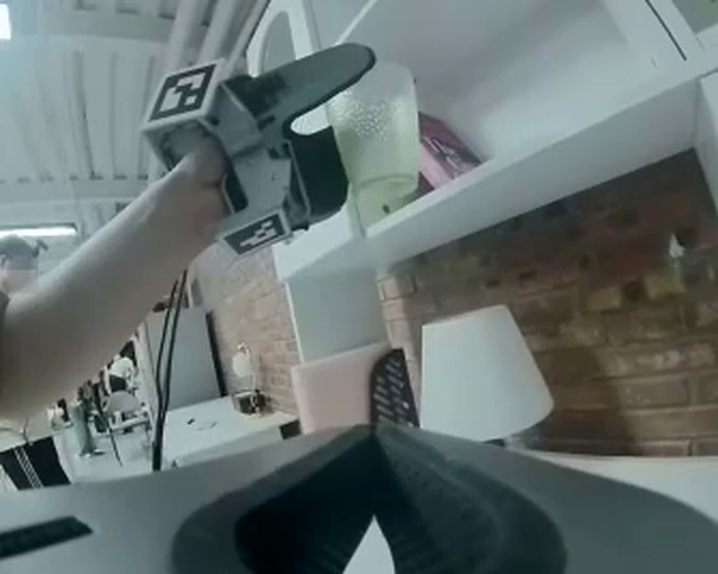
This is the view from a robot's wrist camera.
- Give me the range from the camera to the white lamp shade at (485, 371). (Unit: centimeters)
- 42.0 cm.
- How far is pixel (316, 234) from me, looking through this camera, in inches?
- 20.5 in.
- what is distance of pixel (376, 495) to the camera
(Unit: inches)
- 4.0 in.
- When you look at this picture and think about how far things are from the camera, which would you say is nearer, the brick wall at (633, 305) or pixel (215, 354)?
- The brick wall at (633, 305).
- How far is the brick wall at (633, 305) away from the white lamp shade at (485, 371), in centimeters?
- 27.4 cm.
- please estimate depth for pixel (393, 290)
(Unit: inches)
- 34.0 in.
